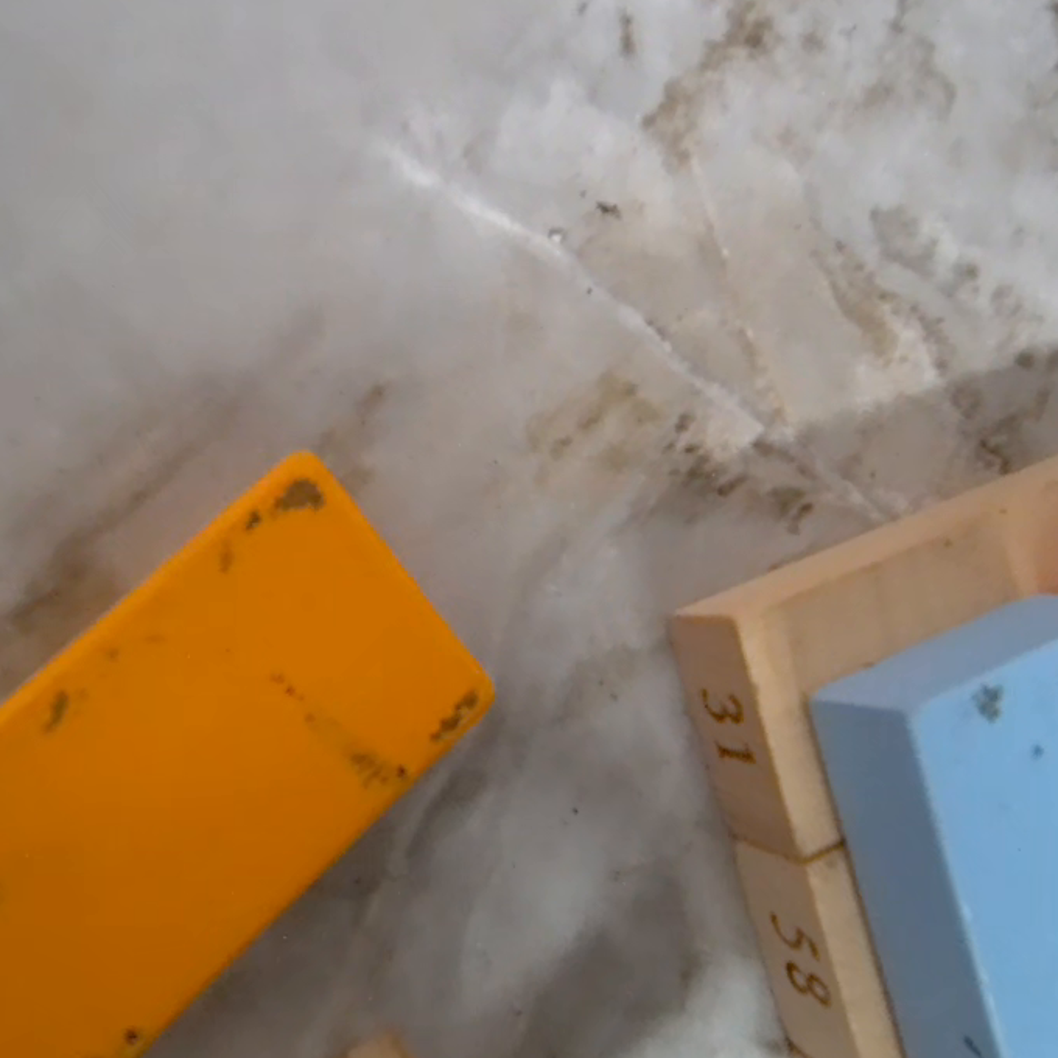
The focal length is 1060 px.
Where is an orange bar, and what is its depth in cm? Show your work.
Pixel: (106, 840)
Edge pixels: (26, 682), (255, 937)
Apparent span = √((255 - 26)² + (937 - 682)²) = 343 px
True span ≈ 2.8 cm
Depth = focal length × true span / apparent span = 1060 × 2.8 / 343 = 8.7 cm
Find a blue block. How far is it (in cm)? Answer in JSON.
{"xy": [1008, 755], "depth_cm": 9.6}
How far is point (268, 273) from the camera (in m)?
0.107
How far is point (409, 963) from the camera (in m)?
0.112
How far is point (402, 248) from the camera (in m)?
0.110
